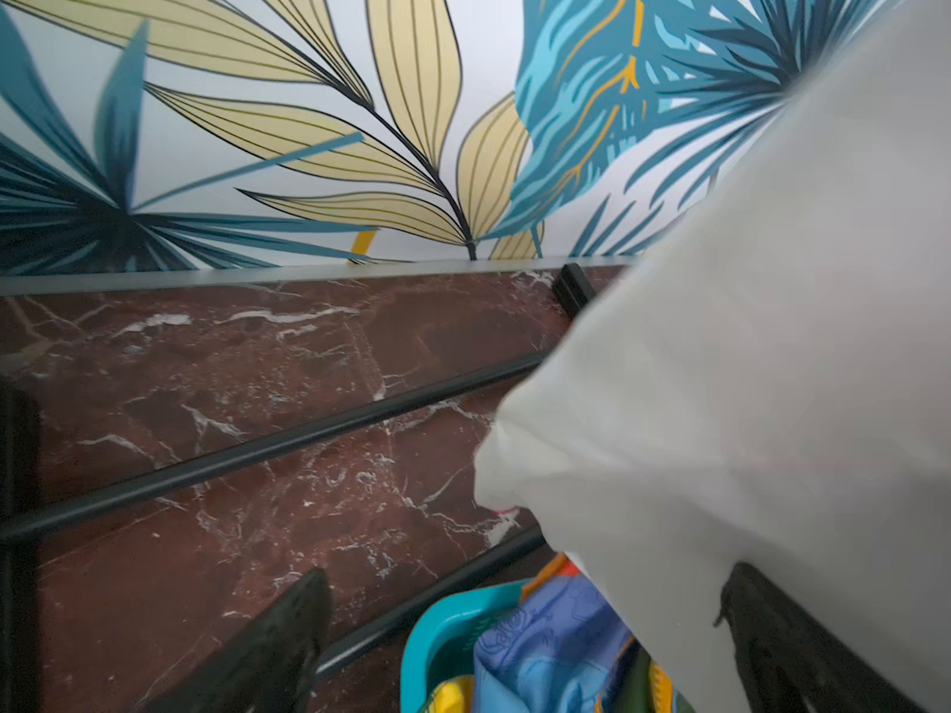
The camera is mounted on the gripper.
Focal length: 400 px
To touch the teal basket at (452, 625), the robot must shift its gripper 4.6 cm to the left, 16.0 cm down and 8.6 cm forward.
